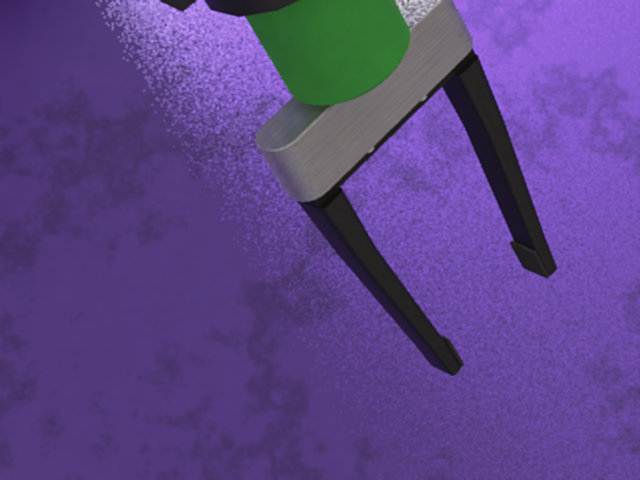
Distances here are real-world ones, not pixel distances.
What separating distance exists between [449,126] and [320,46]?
535 millimetres

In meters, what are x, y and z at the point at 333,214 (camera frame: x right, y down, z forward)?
(0.006, -0.011, 1.027)

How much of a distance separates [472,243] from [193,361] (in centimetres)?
18.8

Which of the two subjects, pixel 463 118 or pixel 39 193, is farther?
pixel 39 193

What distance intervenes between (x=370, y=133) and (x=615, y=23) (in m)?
0.539

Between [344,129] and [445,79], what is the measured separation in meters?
0.060

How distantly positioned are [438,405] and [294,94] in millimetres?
487

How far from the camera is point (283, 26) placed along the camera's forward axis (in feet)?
3.209

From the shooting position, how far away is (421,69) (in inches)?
40.66

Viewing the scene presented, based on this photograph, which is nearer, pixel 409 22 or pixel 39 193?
pixel 409 22

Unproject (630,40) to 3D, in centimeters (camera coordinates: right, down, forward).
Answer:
(19.7, -12.7, 152.7)

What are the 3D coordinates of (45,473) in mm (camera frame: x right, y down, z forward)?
(-166, 141, 1455)

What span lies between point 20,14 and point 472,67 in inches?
21.52

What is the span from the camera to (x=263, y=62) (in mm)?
1522

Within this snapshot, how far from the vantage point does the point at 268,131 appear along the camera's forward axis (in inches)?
39.96

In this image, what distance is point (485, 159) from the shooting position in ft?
3.578

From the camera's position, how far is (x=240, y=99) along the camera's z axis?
1515mm

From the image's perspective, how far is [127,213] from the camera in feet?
4.909

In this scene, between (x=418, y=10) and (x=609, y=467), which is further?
(x=609, y=467)

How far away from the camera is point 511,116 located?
1513 mm

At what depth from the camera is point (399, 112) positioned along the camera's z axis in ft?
3.386
